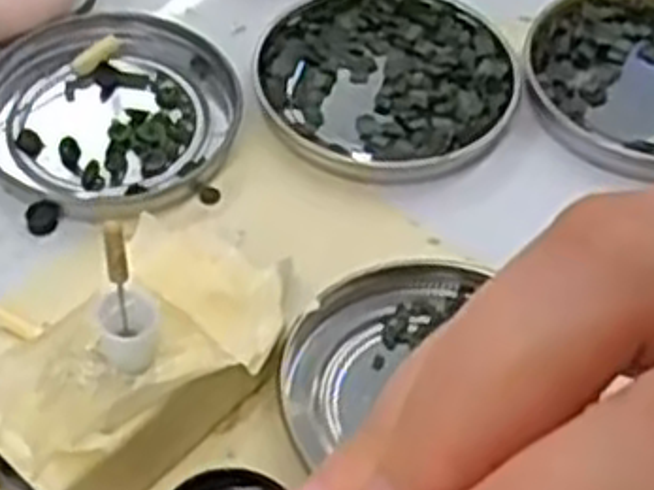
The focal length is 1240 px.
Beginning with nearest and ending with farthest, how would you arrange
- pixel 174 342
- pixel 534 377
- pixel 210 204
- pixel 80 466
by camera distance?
pixel 534 377 < pixel 80 466 < pixel 174 342 < pixel 210 204

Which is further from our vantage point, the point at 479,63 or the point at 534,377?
the point at 479,63

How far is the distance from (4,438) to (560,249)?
0.159 metres

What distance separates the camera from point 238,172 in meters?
0.367

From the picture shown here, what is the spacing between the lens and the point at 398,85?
392 millimetres

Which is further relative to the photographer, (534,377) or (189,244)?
(189,244)

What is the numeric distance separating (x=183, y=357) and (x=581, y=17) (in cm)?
19.5

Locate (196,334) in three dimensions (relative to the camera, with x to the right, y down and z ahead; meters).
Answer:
(-0.031, 0.021, 0.292)

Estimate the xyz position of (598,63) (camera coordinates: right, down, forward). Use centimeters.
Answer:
(8.5, -5.7, 40.7)

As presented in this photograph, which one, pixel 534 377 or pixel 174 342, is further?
pixel 174 342

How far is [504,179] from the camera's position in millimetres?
374

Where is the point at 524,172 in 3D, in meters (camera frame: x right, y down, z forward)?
(0.058, -0.021, 0.377)

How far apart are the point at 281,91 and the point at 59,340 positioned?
13.2 cm

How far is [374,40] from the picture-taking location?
1.333 ft

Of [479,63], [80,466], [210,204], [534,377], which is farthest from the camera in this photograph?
[479,63]

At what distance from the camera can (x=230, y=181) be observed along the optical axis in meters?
0.364

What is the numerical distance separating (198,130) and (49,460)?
14.1cm

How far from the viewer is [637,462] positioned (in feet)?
0.432

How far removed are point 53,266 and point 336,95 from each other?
0.108 metres

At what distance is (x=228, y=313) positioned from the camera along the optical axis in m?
0.295

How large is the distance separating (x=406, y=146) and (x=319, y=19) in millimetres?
59

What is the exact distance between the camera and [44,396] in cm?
27.9

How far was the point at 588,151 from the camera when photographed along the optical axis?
37.8cm
